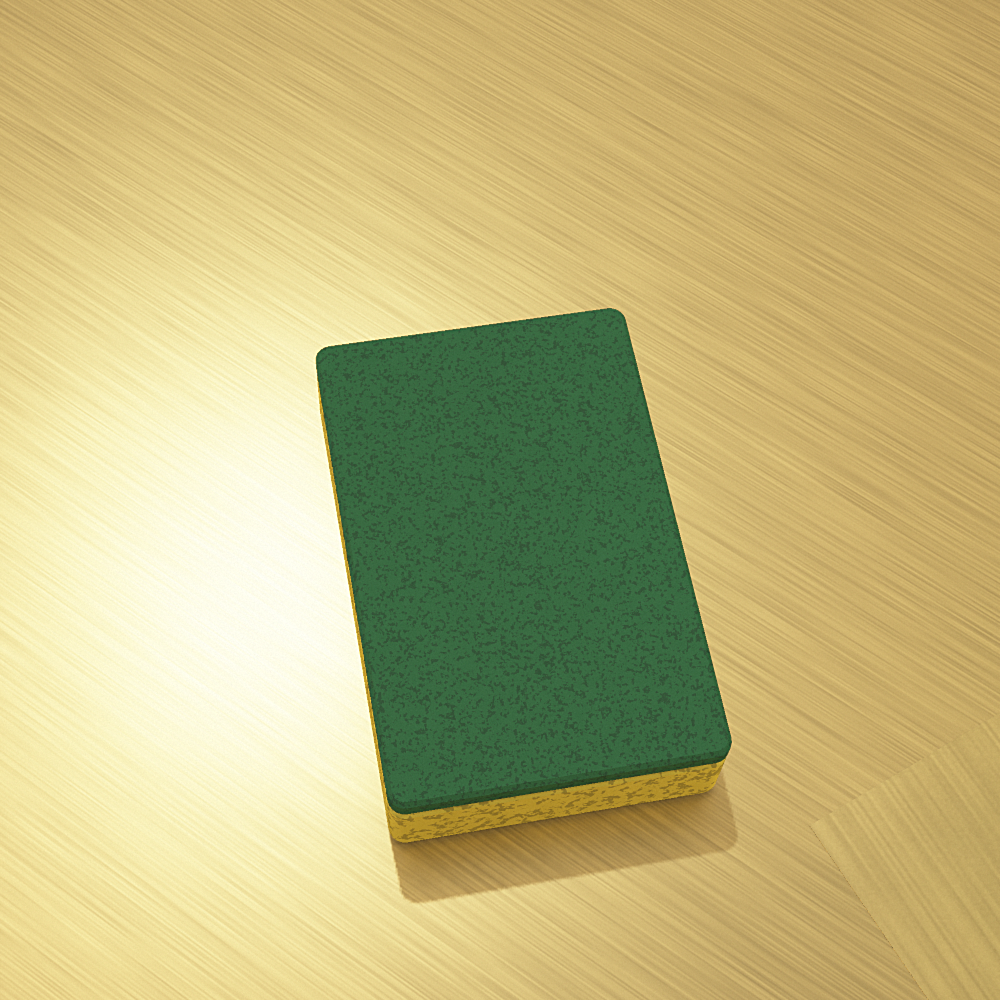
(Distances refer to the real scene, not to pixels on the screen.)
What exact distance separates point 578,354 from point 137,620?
4.69 inches

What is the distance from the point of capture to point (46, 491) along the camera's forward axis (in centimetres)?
45.5

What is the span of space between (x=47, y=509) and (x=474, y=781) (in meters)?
0.13

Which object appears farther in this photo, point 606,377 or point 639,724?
point 606,377

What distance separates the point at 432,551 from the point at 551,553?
2.6cm

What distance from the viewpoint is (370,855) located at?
418 mm

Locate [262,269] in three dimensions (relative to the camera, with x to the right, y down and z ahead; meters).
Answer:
(-0.060, -0.058, 0.486)

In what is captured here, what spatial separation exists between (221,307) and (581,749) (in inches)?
6.07

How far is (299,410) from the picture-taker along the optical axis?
1.536 ft

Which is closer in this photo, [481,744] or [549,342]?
[481,744]

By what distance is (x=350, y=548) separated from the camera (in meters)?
0.42

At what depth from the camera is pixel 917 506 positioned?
46.3cm

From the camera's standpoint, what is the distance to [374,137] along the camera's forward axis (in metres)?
0.51

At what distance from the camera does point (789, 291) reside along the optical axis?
490 mm

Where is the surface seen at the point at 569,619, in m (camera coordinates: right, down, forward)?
(0.015, 0.026, 0.416)

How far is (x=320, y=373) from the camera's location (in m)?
0.44

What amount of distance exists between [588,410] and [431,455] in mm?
38

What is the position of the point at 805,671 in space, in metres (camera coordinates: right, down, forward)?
(0.070, 0.040, 0.442)

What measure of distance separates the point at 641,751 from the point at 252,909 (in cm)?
9.0

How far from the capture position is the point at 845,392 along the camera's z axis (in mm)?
477

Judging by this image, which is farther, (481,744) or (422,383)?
(422,383)
